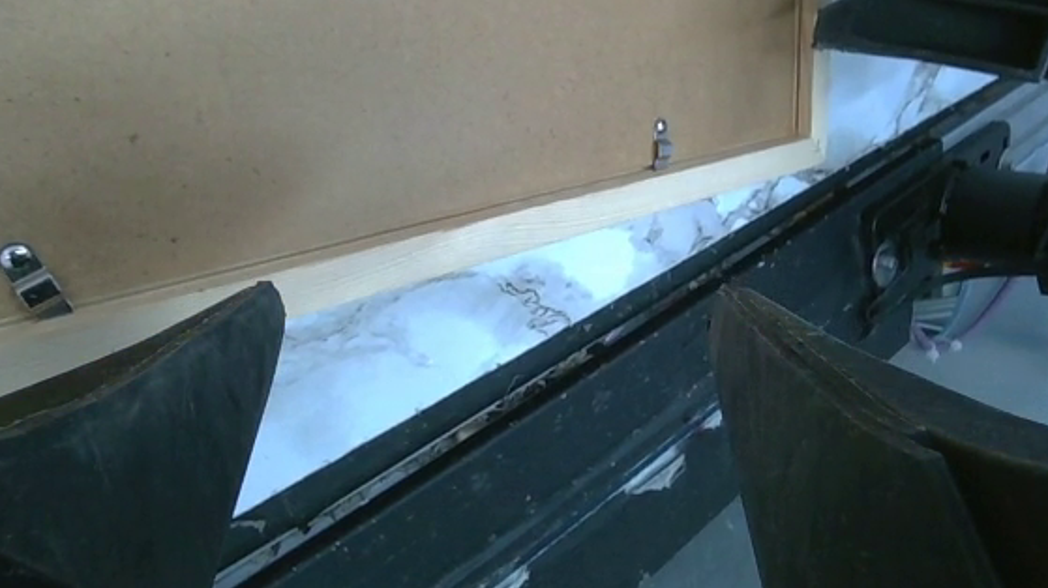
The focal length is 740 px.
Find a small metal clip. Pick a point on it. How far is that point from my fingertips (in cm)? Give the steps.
Where the fingertips would meet: pixel (498, 307), depth ≈ 14.9 cm
Small metal clip: pixel (27, 272), depth ≈ 17.6 cm
Forward = object depth - fingertip depth = 17.6 - 14.9 = 2.7 cm
Right of the fingertips ≈ -11.6 cm
Down from the fingertips ≈ -0.5 cm
Straight-line distance = √(forward² + right² + down²) = √(2.7² + (-11.6)² + (-0.5)²) = 11.9 cm
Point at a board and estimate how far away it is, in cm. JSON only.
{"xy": [344, 29], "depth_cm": 21.7}
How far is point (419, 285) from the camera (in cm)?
24.9
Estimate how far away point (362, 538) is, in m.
0.25
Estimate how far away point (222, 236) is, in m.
0.20
